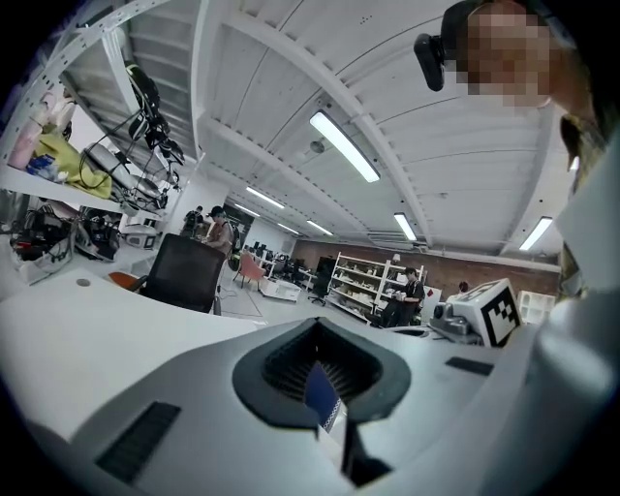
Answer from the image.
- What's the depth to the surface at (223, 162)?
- 334 centimetres.
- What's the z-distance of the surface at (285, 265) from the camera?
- 527 centimetres.
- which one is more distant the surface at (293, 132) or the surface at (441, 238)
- The surface at (441, 238).
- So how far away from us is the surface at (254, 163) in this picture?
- 306 centimetres.
